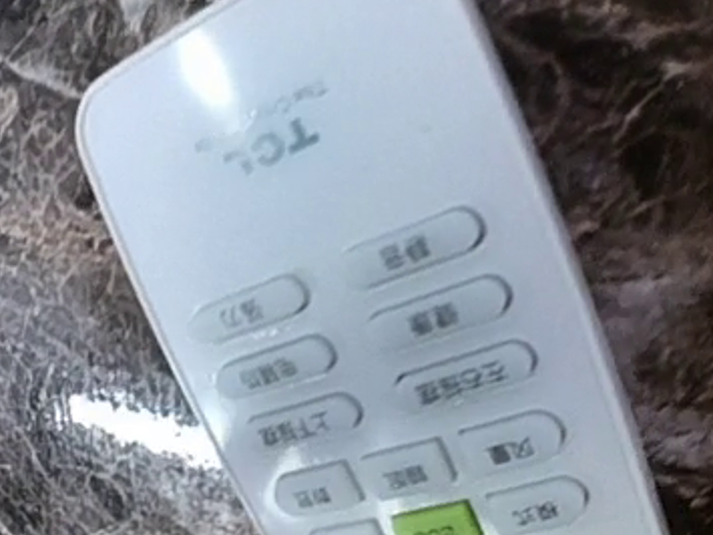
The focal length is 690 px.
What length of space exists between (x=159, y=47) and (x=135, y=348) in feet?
0.18

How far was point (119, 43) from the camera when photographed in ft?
0.33

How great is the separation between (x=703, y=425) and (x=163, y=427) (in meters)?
0.09

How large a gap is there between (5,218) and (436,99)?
89mm

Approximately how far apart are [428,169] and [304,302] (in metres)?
0.02

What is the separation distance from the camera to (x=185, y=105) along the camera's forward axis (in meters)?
0.08

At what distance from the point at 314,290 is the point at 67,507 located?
9.3cm

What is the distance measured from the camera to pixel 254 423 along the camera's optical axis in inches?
3.41

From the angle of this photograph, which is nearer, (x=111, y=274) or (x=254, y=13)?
(x=254, y=13)

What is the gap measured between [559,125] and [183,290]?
52mm

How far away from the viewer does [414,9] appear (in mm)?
69

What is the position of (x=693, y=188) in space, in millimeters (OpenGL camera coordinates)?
(42, 10, -78)

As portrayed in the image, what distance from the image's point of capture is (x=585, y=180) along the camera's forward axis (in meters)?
0.08

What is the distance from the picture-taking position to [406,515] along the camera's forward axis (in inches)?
3.26

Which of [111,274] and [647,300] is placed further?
[111,274]

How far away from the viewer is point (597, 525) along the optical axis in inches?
2.96

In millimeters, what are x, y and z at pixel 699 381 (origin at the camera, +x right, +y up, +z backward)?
(46, -16, -84)

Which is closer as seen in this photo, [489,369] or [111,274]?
[489,369]

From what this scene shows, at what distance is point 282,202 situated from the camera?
0.258ft

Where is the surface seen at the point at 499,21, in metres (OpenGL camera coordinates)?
(0.018, 0.031, -0.081)

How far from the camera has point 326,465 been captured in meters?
0.09
